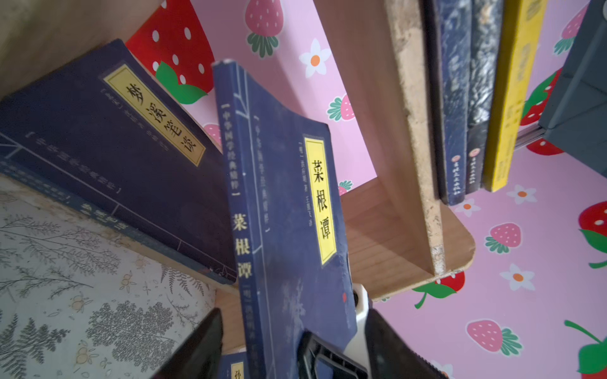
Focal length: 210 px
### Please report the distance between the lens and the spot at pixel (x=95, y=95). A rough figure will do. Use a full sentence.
The range from the camera to the spot at pixel (x=95, y=95) is 156 mm.

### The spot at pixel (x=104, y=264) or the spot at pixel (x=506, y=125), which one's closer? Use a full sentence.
Comparing the spot at pixel (x=506, y=125) and the spot at pixel (x=104, y=264), the smaller distance from the camera belongs to the spot at pixel (x=506, y=125).

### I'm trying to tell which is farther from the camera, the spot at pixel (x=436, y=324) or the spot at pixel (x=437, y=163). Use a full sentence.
Of the spot at pixel (x=436, y=324) and the spot at pixel (x=437, y=163), the one with the larger depth is the spot at pixel (x=436, y=324).

